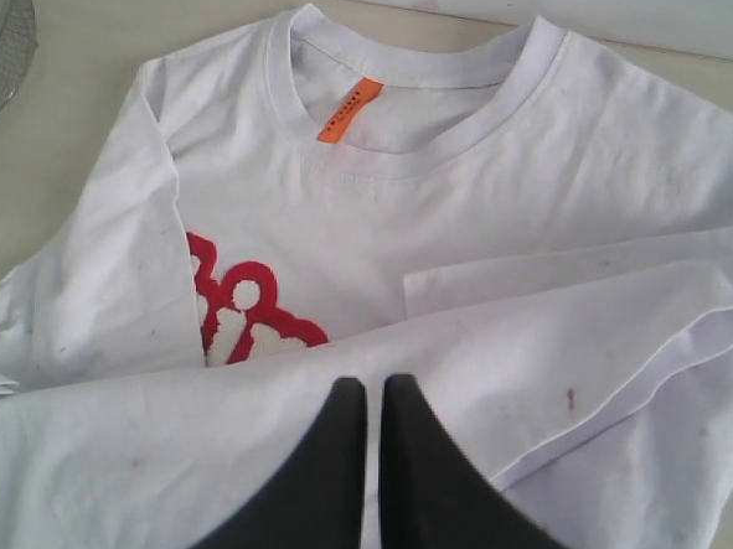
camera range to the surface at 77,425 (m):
0.361
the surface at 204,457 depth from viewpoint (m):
0.327
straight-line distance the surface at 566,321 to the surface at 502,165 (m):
0.094
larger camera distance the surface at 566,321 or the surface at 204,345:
surface at 204,345
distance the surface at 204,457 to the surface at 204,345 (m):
0.062
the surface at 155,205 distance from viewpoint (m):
0.398
